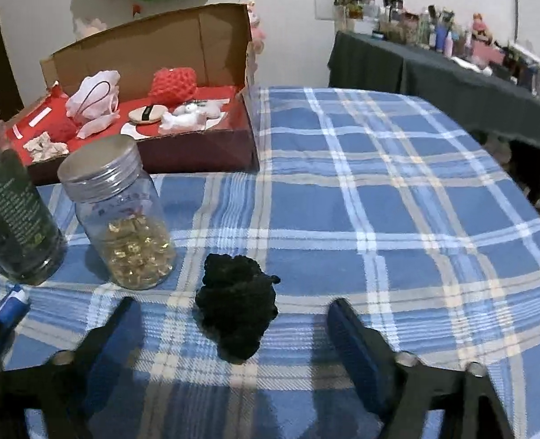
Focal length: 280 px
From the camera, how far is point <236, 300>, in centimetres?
10.2 cm
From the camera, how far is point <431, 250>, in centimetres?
15.5 cm
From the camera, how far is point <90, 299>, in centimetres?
13.0 cm
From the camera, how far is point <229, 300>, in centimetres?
10.2 cm
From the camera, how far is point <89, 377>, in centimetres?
5.5 cm
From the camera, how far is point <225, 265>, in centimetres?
11.1 cm
